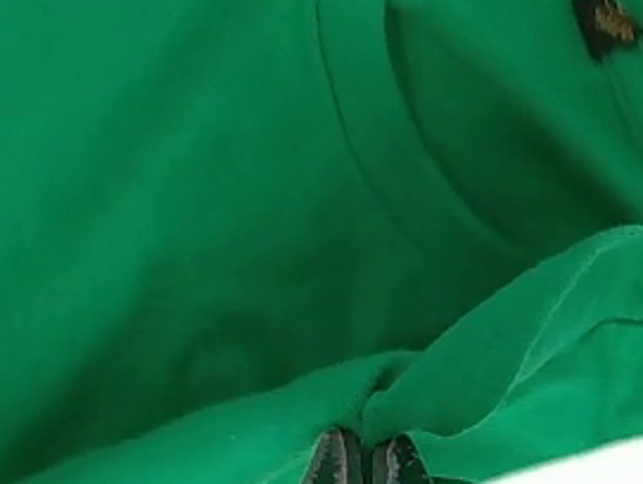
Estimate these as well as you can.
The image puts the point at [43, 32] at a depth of 25.2cm.
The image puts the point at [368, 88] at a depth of 24.9cm.
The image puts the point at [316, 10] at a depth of 24.6cm.
